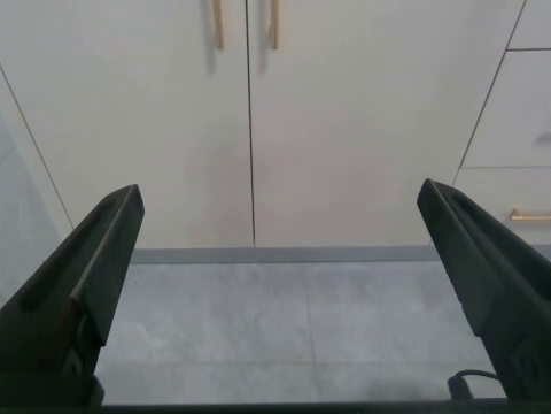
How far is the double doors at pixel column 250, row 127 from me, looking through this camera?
69.7cm.
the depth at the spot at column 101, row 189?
76.1cm.
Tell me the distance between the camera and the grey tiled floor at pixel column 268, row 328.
87.0cm.
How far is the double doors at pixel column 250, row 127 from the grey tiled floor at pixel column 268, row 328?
46.8cm.
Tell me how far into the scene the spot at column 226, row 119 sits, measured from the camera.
68.2cm.
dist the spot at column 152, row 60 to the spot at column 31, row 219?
41.7cm.
